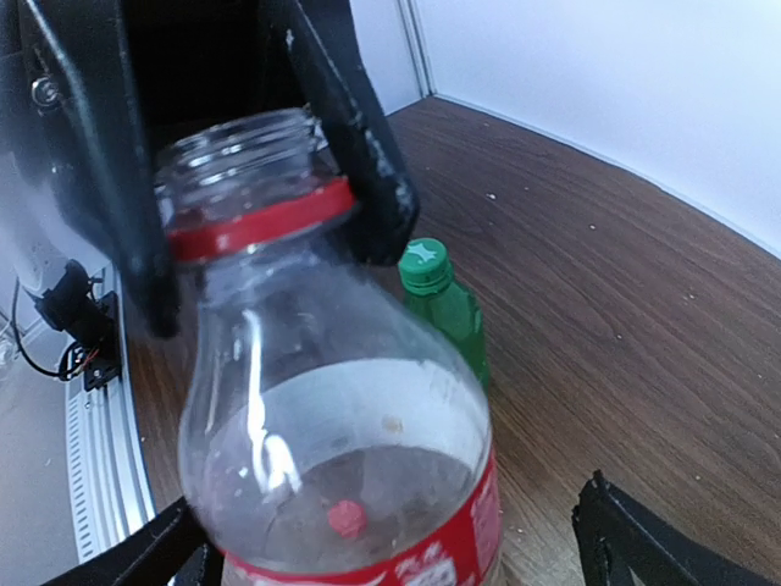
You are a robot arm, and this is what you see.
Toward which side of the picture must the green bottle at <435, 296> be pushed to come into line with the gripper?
Left
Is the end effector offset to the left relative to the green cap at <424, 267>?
Yes
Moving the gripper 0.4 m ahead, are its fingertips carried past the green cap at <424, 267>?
Yes
